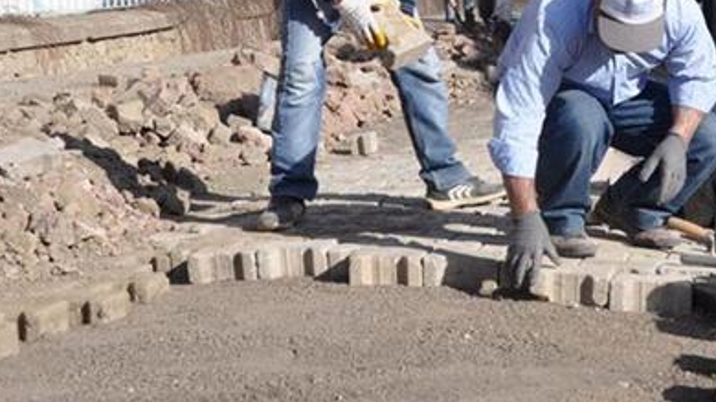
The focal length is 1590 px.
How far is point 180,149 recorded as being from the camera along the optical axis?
812 cm

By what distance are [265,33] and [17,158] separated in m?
8.34

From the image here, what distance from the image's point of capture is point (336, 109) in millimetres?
9779

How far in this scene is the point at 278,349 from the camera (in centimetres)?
476

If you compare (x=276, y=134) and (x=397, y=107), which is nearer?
(x=276, y=134)

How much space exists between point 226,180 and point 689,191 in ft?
9.14

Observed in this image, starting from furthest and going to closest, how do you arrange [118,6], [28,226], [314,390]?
[118,6]
[28,226]
[314,390]

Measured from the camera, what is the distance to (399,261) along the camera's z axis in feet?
18.1

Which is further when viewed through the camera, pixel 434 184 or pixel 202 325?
pixel 434 184

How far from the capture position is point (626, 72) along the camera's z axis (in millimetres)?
5540

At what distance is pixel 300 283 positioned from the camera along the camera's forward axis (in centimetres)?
562

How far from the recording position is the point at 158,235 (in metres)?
6.40

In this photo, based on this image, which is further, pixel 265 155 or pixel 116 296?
pixel 265 155

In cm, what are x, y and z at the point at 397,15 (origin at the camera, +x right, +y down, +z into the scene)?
(15, -71, 612)

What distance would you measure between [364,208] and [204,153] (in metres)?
1.63

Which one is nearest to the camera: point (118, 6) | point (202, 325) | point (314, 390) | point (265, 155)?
point (314, 390)

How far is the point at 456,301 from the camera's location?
17.2 ft

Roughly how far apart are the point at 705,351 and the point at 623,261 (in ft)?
2.81

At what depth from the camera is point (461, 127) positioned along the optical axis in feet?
33.5

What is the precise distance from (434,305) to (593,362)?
827 mm

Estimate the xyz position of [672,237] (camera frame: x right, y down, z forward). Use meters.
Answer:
(1.13, 0.13, 5.63)

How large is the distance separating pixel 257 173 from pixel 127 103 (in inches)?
33.7

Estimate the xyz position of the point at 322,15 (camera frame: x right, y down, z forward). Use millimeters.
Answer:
(-138, -723, 6224)
